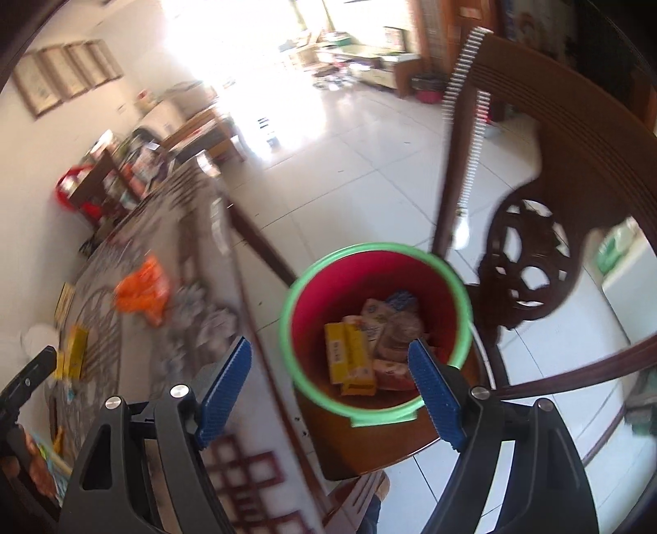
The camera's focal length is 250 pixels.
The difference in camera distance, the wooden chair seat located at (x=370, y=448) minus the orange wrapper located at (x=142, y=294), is 12.1 centimetres.
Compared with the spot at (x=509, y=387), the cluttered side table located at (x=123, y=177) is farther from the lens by 41.4 centimetres.
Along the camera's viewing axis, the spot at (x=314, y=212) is 137.3 centimetres out.
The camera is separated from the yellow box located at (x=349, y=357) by 40.6 centimetres.
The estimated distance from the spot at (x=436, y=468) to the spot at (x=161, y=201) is 119.3 centimetres.
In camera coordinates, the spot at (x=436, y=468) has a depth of 64.6 centimetres.
